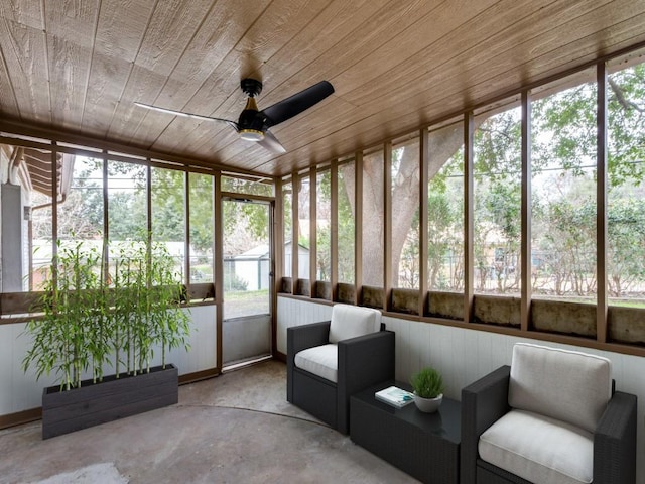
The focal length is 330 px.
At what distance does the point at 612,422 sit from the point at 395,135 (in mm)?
2624

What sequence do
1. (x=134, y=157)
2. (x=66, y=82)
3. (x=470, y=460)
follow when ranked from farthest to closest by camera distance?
(x=134, y=157)
(x=66, y=82)
(x=470, y=460)

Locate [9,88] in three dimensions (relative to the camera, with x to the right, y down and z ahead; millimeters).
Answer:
(-2206, -1084, 2312)

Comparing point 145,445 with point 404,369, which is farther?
point 404,369

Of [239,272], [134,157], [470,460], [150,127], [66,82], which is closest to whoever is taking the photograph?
[470,460]

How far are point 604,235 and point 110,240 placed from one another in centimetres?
420

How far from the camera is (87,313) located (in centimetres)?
286

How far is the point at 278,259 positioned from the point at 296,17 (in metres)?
3.44

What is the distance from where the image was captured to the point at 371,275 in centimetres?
359

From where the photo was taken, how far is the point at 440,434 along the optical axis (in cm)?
203

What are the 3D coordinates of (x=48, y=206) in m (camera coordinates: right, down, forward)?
(-2.61, -0.34, 3.12)

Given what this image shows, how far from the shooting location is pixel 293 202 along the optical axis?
4.54 metres

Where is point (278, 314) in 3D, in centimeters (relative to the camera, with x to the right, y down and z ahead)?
(-63, 103, 469)

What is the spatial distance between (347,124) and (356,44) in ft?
3.80

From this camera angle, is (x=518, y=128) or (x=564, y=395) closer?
(x=564, y=395)

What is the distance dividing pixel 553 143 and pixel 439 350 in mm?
1818

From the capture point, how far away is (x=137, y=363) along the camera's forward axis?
3.40 metres

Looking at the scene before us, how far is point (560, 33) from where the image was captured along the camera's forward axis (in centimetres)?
175

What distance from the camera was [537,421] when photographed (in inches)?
73.3

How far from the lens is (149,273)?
10.8ft

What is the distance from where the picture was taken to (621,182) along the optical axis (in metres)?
2.07

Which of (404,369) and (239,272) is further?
(239,272)

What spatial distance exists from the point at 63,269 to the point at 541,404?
3.84 metres
